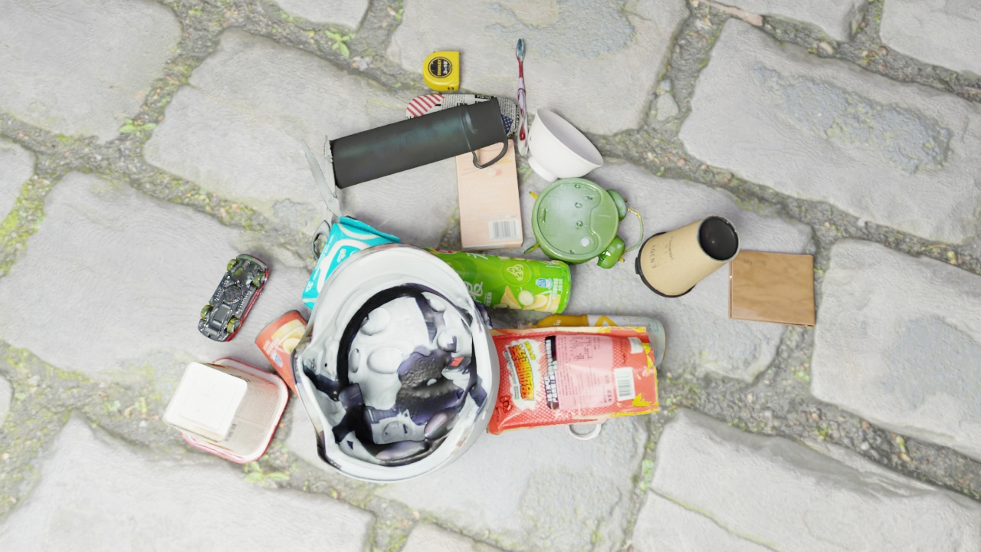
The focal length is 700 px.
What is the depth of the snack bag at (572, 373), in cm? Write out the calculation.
Edge pixels: (498, 385), (657, 380)
Real size ≈ 19.1 cm
Size in the image = √((657 - 498)² + (385 - 380)²) = 159 px
Distance = focal length × real size / size in the image = 700 × 19.1 / 159 = 84.1 cm
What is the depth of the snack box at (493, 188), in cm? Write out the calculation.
Edge pixels: (485, 147), (494, 249)
Real size ≈ 14.4 cm
Size in the image = √((494 - 485)² + (249 - 147)²) = 102 px
Distance = focal length × real size / size in the image = 700 × 14.4 / 102 = 98.8 cm
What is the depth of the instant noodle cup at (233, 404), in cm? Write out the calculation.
Edge pixels: (178, 385), (277, 427)
Real size ≈ 13.1 cm
Size in the image = √((277 - 178)² + (427 - 385)²) = 108 px
Distance = focal length × real size / size in the image = 700 × 13.1 / 108 = 84.9 cm
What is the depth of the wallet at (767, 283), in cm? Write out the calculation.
Edge pixels: (729, 288), (814, 288)
Real size ≈ 11.6 cm
Size in the image = 814 - 729 = 85 px
Distance = focal length × real size / size in the image = 700 × 11.6 / 85 = 95.5 cm
